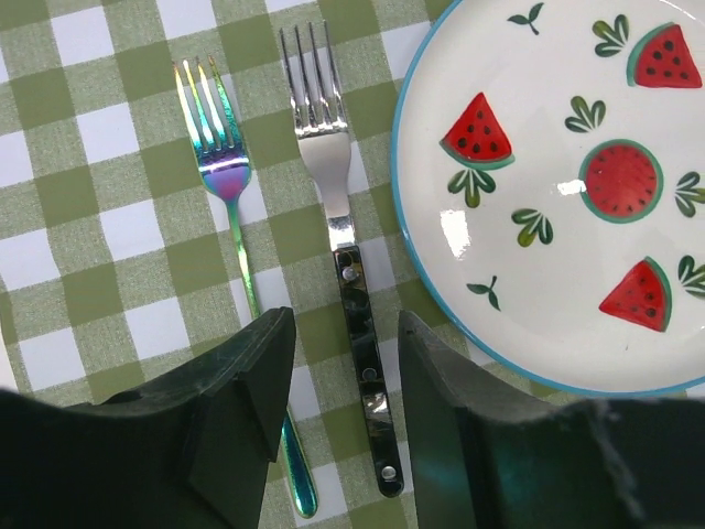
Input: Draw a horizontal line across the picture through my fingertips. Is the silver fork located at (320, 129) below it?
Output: nope
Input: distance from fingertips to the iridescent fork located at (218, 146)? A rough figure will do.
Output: 11 centimetres
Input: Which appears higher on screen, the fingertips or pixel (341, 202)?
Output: pixel (341, 202)
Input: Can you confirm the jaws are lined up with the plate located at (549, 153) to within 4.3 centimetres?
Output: nope
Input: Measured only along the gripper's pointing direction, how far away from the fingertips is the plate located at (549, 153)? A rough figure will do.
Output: 9 centimetres
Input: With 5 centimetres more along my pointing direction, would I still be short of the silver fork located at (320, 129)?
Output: yep
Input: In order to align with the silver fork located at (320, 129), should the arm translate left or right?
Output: left
